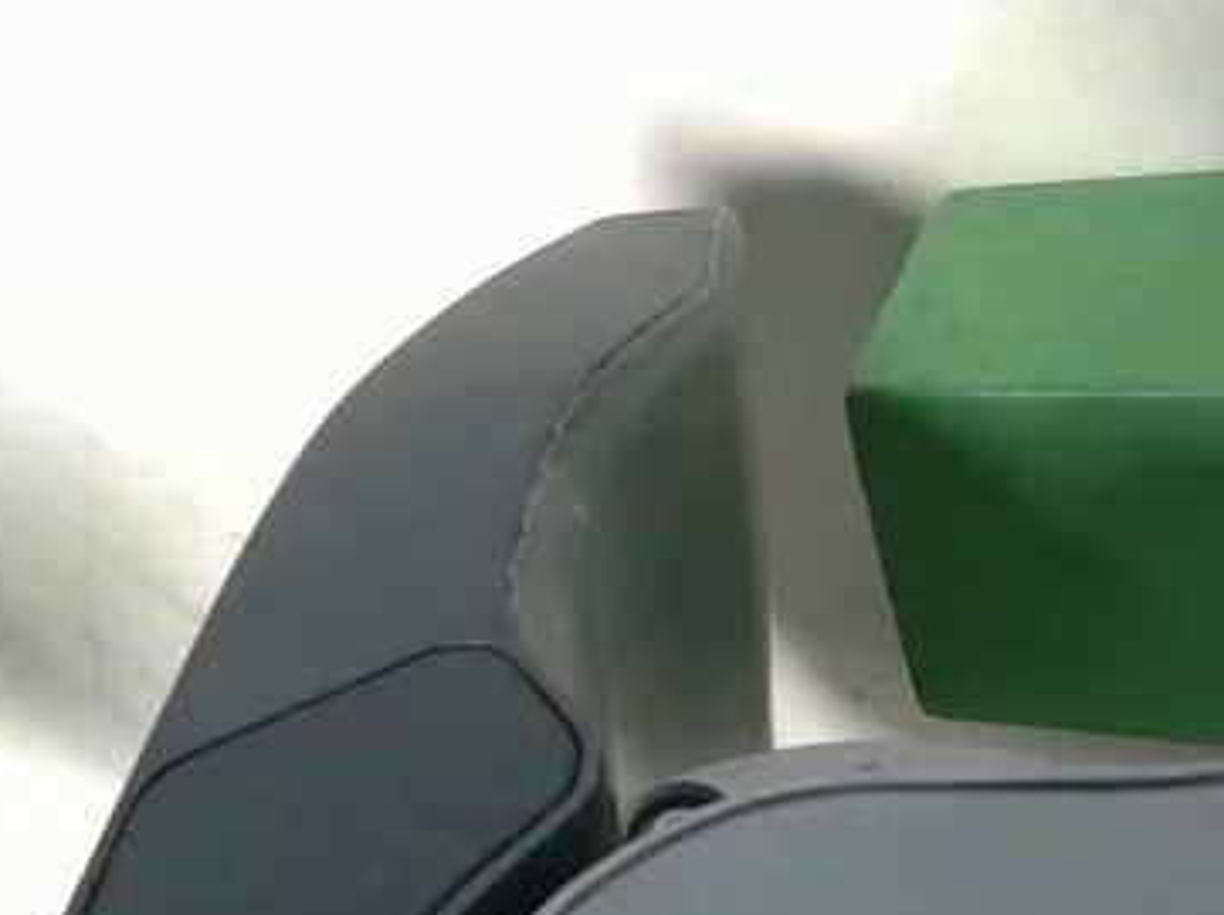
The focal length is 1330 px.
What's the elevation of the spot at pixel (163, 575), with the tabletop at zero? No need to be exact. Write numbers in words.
Zero centimetres
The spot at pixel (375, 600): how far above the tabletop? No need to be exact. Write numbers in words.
Eight centimetres
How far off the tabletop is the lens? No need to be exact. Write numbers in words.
Thirteen centimetres
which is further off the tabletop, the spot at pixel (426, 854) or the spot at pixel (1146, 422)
The spot at pixel (426, 854)
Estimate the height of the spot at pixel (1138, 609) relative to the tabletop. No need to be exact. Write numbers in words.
Four centimetres
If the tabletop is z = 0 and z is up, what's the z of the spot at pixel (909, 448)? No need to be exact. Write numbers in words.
Four centimetres
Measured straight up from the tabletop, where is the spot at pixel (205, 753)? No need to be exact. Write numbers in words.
Nine centimetres
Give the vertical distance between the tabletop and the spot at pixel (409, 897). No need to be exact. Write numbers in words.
Ten centimetres
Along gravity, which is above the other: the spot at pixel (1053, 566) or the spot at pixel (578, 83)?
The spot at pixel (1053, 566)
